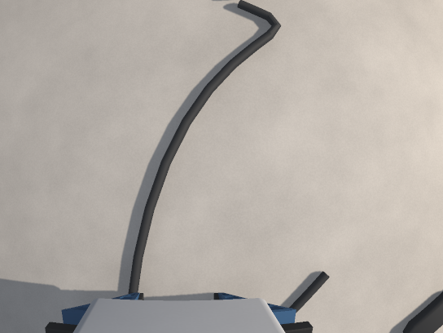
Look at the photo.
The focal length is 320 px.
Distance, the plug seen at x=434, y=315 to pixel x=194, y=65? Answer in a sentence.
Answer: From the plug seen at x=434, y=315 to pixel x=194, y=65 it is 19.8 centimeters.
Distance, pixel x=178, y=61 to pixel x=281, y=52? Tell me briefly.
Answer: From pixel x=178, y=61 to pixel x=281, y=52 it is 5.5 centimeters.
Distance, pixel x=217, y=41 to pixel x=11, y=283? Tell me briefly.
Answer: From pixel x=217, y=41 to pixel x=11, y=283 it is 18.8 centimeters.
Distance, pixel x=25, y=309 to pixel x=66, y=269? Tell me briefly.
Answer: From pixel x=25, y=309 to pixel x=66, y=269 it is 4.6 centimeters.
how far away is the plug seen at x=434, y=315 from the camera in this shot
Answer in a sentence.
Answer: The distance between the lens and the plug seen at x=434, y=315 is 14.3 centimeters.
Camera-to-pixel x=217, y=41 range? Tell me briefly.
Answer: Judging by eye, pixel x=217, y=41 is 15.9 centimeters from the camera.
